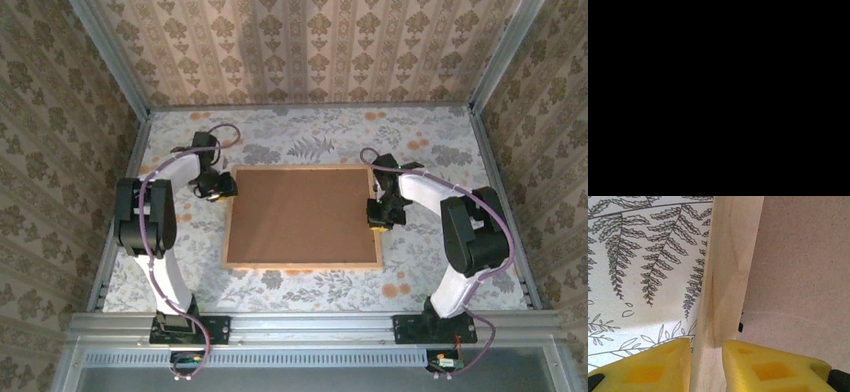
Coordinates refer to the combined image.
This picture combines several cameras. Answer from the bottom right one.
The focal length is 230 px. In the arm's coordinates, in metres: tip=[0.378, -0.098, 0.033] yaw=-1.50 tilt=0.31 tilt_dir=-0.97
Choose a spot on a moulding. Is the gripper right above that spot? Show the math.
Moulding: pixel (736, 230)
Going straight down, the gripper lands at: (716, 348)
Offset right in the picture ≈ 0.012 m
Offset up in the picture ≈ 0.047 m
Picture right, in the arm's axes = (cos(yaw), sin(yaw)) = (cos(-1.50), sin(-1.50)) = (0.071, -0.997)
Picture up, in the arm's axes = (-sin(yaw), cos(yaw)) = (0.997, 0.071)
Move = offset right × picture right + offset up × picture up = 0.012 × (0.071, -0.997) + 0.047 × (0.997, 0.071) = (0.048, -0.009) m
Goal = tip + move = (0.378, -0.098) + (0.048, -0.009) = (0.426, -0.107) m
Length of the move = √(0.048² + (-0.009)²) = 0.049 m
Lined up (within 0.02 m)? 0.049 ≥ 0.02, so no
